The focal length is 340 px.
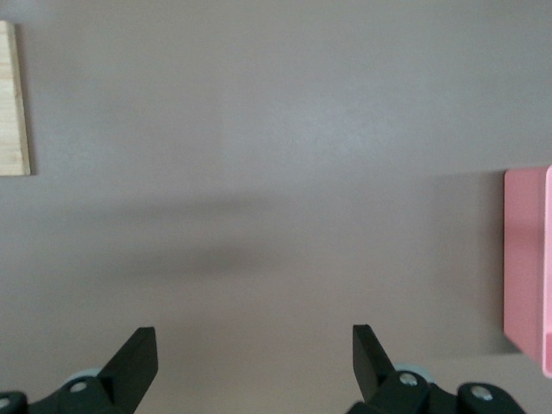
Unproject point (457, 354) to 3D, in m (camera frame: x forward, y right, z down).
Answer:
(0.599, 0.325, 0.264)

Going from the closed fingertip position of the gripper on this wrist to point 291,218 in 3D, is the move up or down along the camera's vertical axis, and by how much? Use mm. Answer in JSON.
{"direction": "up", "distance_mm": 42}

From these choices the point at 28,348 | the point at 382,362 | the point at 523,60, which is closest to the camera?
the point at 382,362

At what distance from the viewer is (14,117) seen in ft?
1.725

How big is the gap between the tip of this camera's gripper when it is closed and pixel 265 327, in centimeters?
45.6

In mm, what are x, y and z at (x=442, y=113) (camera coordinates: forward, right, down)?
(542, 268, -155)

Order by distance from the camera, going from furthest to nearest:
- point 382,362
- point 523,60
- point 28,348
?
point 28,348 > point 523,60 > point 382,362

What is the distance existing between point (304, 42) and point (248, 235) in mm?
325

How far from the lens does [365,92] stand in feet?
1.765

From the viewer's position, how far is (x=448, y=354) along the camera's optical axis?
599mm

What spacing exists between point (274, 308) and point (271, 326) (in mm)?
35

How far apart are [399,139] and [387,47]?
14.7 centimetres

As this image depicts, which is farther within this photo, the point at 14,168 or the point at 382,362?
the point at 14,168

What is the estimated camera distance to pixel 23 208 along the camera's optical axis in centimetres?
56.4

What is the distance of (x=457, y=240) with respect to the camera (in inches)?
22.49

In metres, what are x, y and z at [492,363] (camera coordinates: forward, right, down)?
(0.601, 0.389, 0.283)

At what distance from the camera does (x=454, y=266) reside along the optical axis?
1.894 ft

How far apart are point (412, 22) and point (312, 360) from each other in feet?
1.945

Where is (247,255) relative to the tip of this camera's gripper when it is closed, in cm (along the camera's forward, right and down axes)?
(41.3, -4.1, 2.2)

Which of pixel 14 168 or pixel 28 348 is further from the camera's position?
pixel 28 348

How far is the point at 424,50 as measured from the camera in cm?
52.8

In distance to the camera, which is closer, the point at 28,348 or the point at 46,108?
the point at 46,108

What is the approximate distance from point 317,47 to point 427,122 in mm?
215

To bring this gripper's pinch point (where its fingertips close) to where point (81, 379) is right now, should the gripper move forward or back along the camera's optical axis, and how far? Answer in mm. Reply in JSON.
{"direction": "back", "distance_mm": 51}

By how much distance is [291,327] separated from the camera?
59.4 centimetres

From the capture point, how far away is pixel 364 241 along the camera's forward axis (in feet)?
1.876

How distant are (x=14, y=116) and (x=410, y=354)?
0.781 metres
